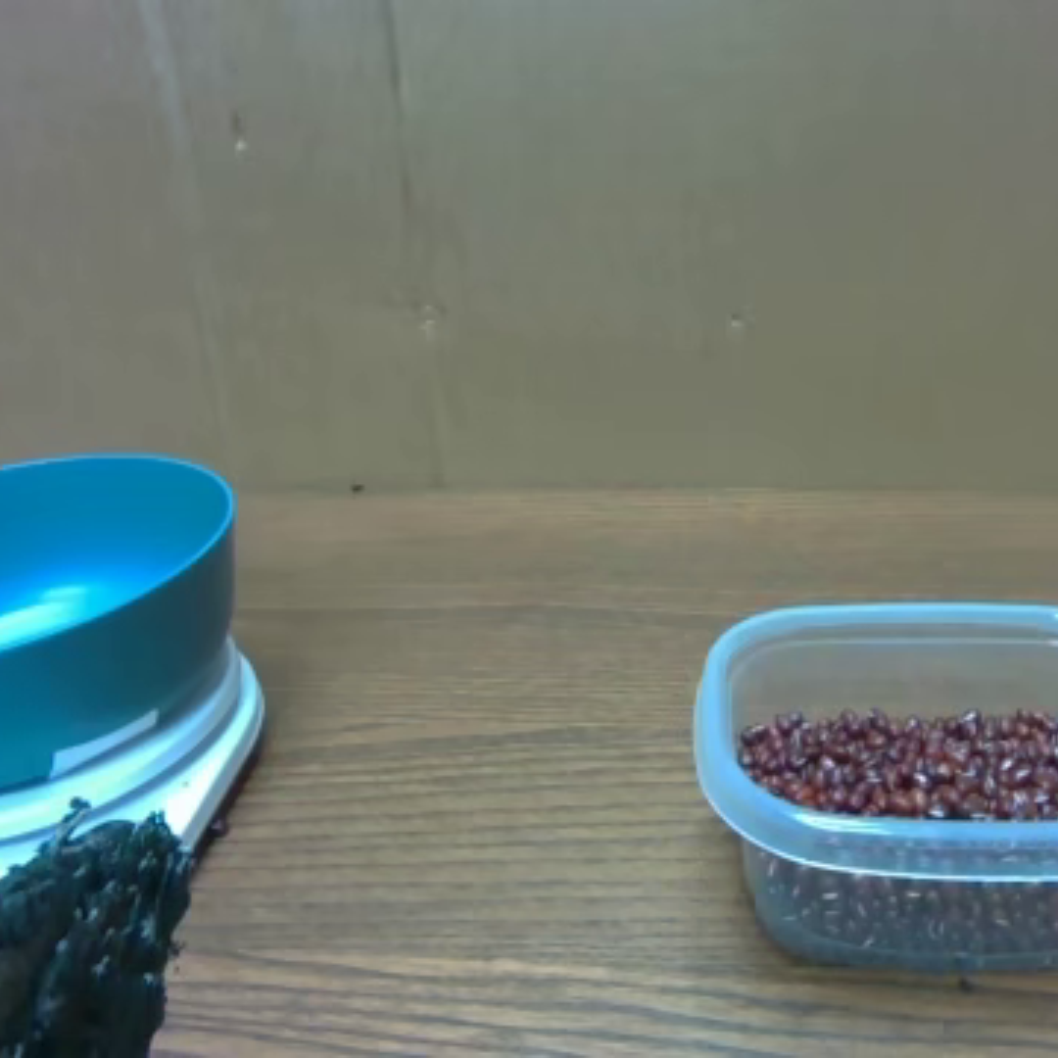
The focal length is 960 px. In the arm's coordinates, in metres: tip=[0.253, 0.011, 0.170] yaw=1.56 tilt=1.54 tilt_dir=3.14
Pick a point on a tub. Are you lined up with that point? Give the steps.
Tub: pixel (971, 880)
Spot straight below the gripper: below the picture
Gap right in the picture ~ 0.080 m
Gap up in the picture ~ 0.112 m
Picture right, in the arm's axes = (cos(yaw), sin(yaw)) = (cos(1.56), sin(1.56)) = (0.011, 1.000)
Picture up, in the arm's axes = (-sin(yaw), cos(yaw)) = (-1.000, 0.011)
Move = gap right * picture right + gap up * picture up = 0.080 * (0.011, 1.000) + 0.112 * (-1.000, 0.011) = (-0.111, 0.081) m
Goal = tip + move = (0.253, 0.011) + (-0.111, 0.081) = (0.142, 0.092) m
Distance to move = sqrt((-0.111)**2 + 0.081**2) = 0.137 m
Lined up (within 0.02 m)? 0.137 >= 0.02, so no
